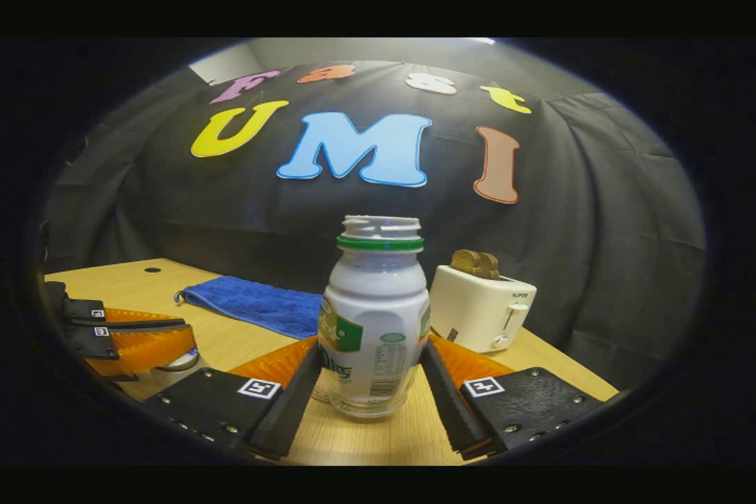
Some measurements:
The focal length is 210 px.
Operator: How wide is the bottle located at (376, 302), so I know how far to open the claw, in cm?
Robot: Around 5.9 centimeters, I'd say.
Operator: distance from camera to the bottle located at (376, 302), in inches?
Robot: Estimated at 3.8 inches.
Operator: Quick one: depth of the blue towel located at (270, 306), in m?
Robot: 0.337 meters from the camera.
